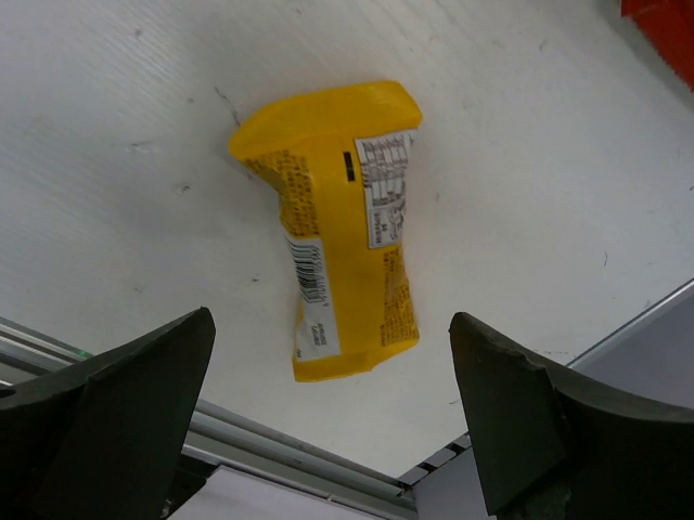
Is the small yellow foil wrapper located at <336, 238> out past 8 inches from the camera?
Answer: no
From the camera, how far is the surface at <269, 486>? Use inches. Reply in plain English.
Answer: About 11.5 inches from the camera.
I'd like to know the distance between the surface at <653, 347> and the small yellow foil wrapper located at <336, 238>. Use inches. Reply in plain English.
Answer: Estimated: 8.9 inches.
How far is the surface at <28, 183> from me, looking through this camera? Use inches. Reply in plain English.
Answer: Depth: 6.2 inches.
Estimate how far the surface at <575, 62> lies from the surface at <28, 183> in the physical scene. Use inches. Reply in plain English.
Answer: Around 8.2 inches, point to point.
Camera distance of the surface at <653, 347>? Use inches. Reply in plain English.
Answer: Estimated at 10.1 inches.
